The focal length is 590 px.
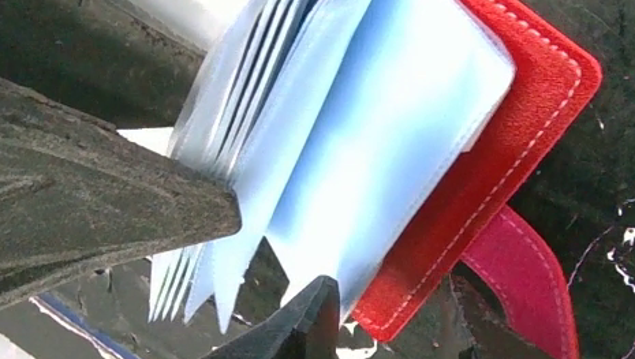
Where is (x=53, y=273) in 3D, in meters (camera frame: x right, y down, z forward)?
(-0.049, 0.018, 0.120)

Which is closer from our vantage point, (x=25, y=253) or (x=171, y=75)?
(x=25, y=253)

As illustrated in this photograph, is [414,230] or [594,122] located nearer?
[594,122]

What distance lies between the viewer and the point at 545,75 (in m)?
0.12

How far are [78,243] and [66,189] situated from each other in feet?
0.05

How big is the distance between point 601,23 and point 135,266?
0.670 feet

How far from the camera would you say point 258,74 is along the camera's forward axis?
0.420ft

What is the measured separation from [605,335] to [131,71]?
12.9 cm

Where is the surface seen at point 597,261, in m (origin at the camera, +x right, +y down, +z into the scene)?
(0.068, 0.020, 0.134)

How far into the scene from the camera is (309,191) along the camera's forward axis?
149mm

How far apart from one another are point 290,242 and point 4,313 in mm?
248

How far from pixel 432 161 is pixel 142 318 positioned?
183mm

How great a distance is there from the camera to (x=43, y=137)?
10.0 cm

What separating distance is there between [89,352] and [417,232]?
0.22m

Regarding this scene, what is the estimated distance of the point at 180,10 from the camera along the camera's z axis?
0.18 meters

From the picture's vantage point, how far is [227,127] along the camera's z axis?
0.13m

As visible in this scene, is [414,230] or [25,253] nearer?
[25,253]

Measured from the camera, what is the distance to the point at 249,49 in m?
0.13

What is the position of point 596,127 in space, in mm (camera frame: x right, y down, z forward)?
(61, -12, 124)

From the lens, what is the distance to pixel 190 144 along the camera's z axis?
0.13 m

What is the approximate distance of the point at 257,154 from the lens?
13.3cm
